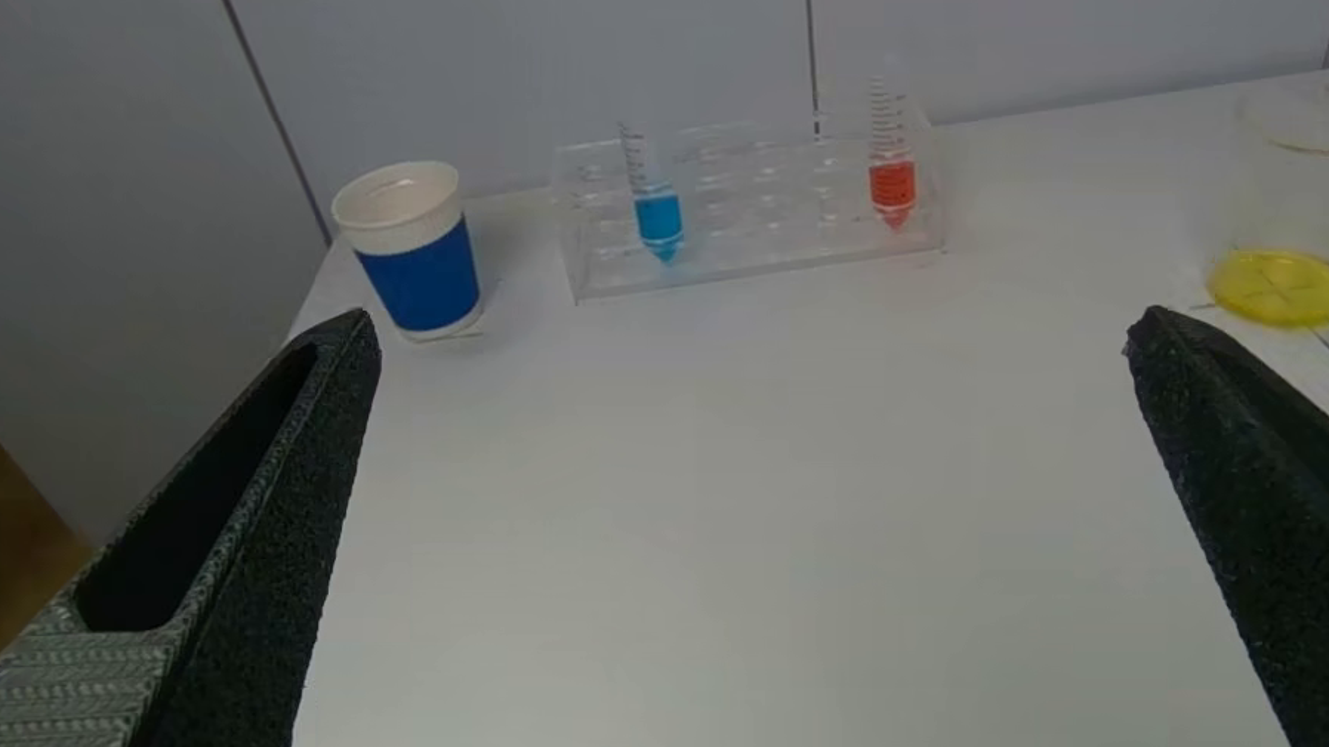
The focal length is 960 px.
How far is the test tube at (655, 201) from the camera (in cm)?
61.0
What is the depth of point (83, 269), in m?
0.850
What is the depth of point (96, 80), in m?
0.724
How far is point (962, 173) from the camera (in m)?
0.674
